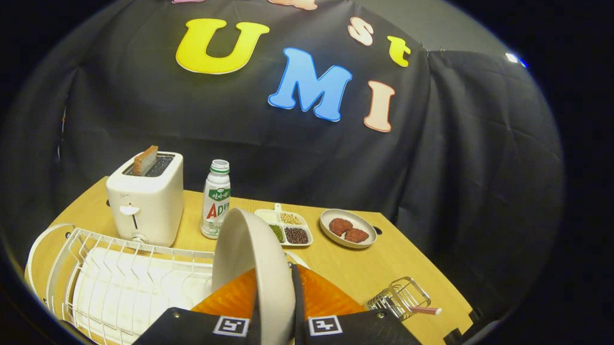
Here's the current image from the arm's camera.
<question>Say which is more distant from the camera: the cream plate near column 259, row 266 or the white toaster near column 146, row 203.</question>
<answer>The white toaster is further away.</answer>
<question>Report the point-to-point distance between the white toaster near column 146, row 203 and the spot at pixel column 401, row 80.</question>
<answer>They're about 1.231 meters apart.</answer>
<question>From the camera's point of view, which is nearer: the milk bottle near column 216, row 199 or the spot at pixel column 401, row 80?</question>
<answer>The milk bottle near column 216, row 199 is nearer the lens.</answer>
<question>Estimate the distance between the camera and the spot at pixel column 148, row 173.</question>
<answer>It's 0.263 meters away.</answer>
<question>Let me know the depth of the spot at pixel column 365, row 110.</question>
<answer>0.857 meters, roughly.</answer>
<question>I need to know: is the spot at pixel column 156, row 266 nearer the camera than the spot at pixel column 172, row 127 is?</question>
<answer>yes</answer>
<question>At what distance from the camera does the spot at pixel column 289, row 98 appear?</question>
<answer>The depth is 0.696 meters.</answer>
